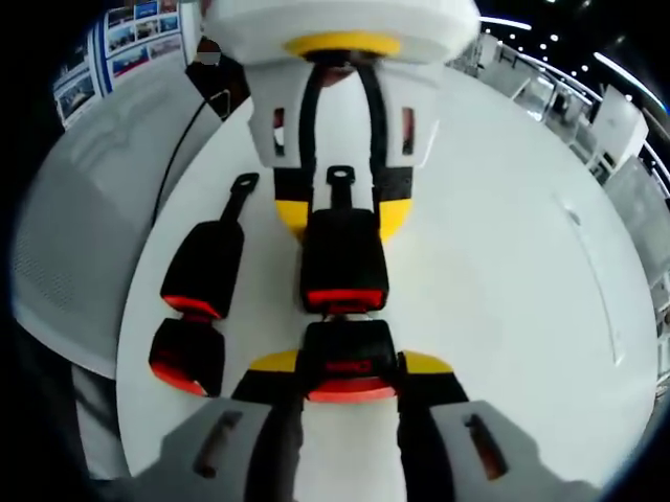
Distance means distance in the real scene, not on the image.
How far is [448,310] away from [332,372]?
3.79 inches

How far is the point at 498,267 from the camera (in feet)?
0.541

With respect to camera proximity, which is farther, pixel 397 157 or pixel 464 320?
pixel 464 320

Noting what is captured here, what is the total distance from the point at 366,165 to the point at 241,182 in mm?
139

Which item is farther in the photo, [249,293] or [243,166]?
[243,166]

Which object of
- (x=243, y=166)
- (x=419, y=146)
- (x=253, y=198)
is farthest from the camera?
(x=243, y=166)

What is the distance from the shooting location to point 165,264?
160 millimetres

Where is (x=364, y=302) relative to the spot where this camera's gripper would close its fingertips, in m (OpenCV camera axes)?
(0.009, -0.035, 0.002)

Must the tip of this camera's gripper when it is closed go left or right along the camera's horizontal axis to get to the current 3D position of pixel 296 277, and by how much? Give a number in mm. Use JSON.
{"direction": "left", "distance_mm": 37}

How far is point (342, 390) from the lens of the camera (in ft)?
0.317

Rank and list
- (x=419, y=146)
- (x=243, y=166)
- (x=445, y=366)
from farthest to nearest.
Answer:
(x=243, y=166) > (x=419, y=146) > (x=445, y=366)

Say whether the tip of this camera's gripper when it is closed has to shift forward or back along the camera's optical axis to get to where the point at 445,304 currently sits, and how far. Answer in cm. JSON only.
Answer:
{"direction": "forward", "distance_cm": 2.2}

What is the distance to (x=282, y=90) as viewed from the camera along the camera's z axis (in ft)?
0.257

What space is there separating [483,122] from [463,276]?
44.2 cm

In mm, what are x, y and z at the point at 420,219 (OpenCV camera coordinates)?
(70, -34, 190)

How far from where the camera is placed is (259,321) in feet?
0.457

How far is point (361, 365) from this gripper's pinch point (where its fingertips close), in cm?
2.6

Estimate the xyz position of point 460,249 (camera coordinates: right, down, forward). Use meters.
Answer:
(0.102, -0.006, 0.174)

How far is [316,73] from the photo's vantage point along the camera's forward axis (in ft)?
0.256

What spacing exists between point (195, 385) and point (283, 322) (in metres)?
0.073

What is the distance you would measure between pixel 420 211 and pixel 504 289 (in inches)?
4.16

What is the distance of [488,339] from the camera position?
13.2 cm

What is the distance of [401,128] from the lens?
3.80 inches

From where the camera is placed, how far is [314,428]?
104 mm

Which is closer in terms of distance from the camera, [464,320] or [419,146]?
[419,146]

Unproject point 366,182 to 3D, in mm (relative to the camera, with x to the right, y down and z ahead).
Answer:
(24, -75, 215)

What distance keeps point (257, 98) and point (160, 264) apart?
17.7 centimetres
